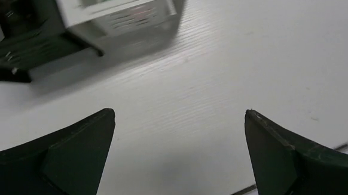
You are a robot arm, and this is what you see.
Can you tell me the distance from the gripper's fingers to the white container seen at <128, 16>? Answer in inches. Round it. Reply in plain English.
Answer: The gap is 5 in.
